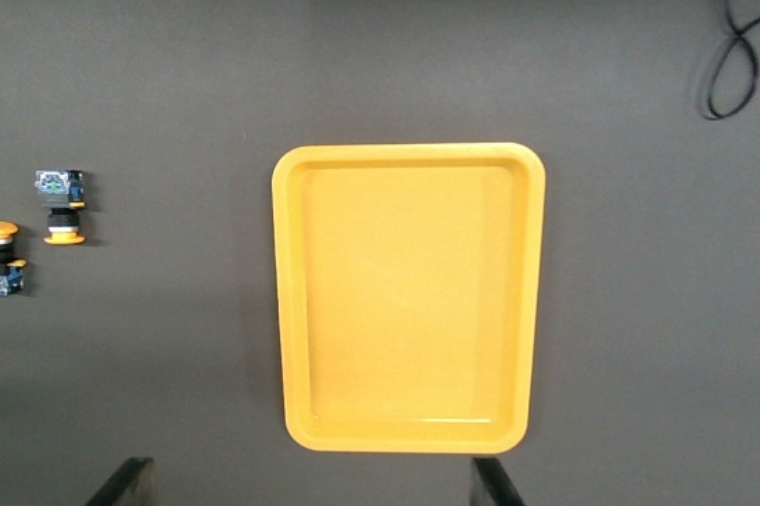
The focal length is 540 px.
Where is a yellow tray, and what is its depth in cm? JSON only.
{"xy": [404, 155], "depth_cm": 51.9}
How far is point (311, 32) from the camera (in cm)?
52.3
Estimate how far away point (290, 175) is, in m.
0.534
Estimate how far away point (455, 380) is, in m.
0.602
